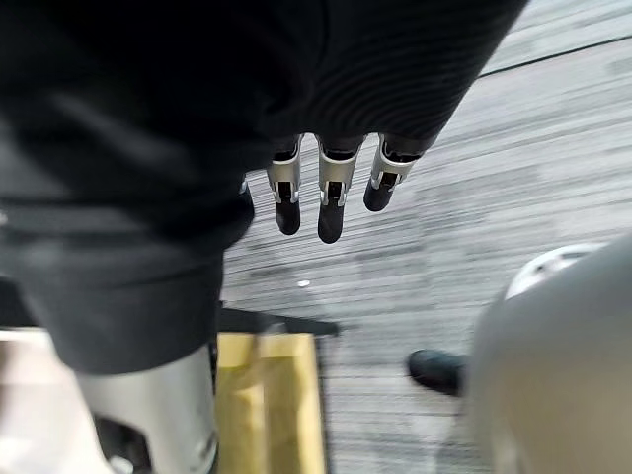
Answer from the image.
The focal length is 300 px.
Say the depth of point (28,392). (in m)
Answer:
The camera is 0.180 m from point (28,392).
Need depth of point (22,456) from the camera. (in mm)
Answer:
It's 176 mm away.
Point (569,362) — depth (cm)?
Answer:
Roughly 12.5 cm from the viewpoint.
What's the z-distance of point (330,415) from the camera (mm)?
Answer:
Somewhere near 561 mm.
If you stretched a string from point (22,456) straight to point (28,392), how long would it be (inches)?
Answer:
Somewhere around 1.5 in.
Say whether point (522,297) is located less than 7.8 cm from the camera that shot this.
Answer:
no
